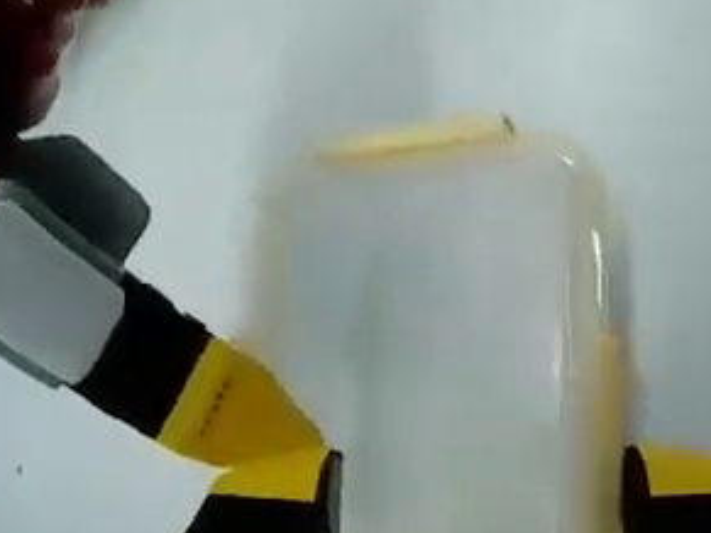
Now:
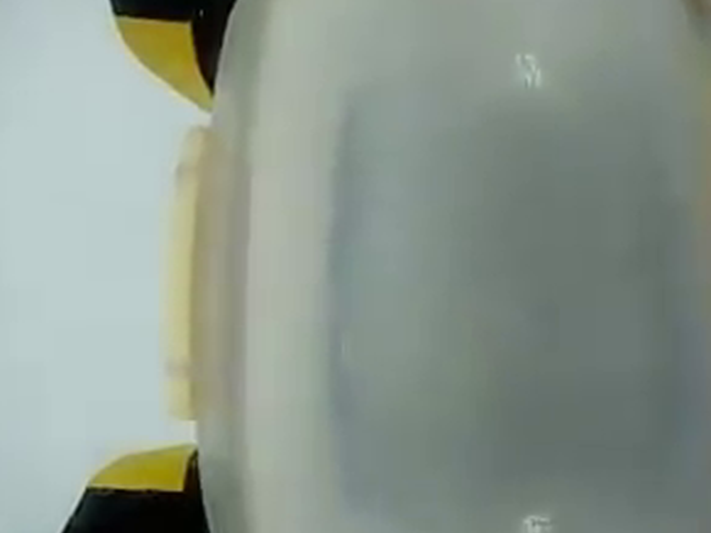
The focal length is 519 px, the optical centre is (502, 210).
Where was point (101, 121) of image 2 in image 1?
[179, 252]
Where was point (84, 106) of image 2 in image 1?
[162, 234]
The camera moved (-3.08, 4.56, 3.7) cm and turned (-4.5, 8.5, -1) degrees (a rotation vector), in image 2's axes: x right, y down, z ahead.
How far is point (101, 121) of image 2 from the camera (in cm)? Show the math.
In image 1: (179, 252)
Lens distortion: too large to triangulate
Depth ~ 19.6 cm
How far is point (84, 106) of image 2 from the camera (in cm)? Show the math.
In image 1: (162, 234)
Lens distortion: too large to triangulate
Depth ~ 20.2 cm
